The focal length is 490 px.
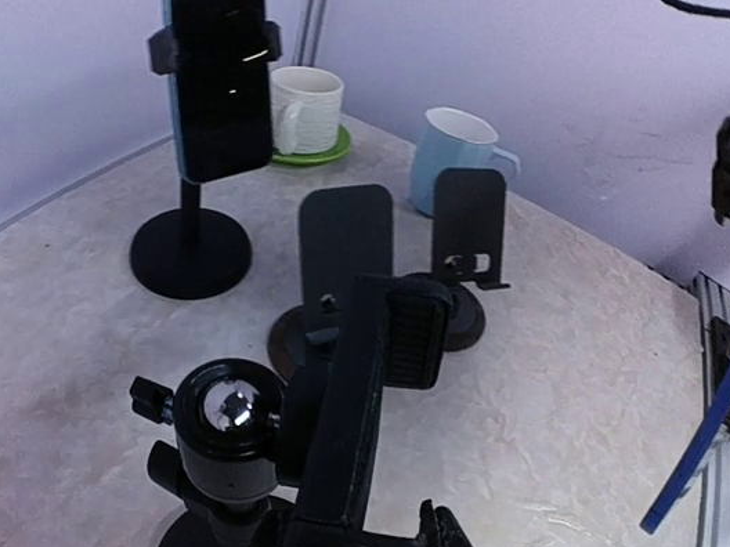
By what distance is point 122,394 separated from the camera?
312 mm

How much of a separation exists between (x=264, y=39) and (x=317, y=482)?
0.287 metres

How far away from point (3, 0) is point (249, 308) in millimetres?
369

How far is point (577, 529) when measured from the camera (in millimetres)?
307

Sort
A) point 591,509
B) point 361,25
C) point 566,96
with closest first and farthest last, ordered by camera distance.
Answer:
1. point 591,509
2. point 566,96
3. point 361,25

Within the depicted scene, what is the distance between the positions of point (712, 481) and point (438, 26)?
680mm

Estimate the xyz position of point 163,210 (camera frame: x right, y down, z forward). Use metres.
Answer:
(-0.205, -0.065, 0.469)

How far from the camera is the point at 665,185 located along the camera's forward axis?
0.611 meters

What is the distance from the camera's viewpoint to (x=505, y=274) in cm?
51.4

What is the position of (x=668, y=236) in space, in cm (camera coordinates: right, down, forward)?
(46.2, -5.8, 64.5)

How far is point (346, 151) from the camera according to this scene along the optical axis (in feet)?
1.985

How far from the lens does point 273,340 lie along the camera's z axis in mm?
375

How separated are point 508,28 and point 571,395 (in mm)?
503

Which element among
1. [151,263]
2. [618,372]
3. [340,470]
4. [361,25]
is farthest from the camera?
[361,25]

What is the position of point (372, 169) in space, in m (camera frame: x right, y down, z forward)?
(0.010, -0.134, 0.619)

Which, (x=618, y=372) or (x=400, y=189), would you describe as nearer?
(x=618, y=372)

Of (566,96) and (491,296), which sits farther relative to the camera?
(566,96)

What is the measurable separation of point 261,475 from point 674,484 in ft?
0.521

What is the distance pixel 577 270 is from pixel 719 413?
0.438 metres

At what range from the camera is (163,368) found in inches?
13.30

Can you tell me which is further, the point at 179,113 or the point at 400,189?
the point at 400,189

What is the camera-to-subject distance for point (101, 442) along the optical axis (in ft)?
0.922

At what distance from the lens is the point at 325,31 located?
753 mm
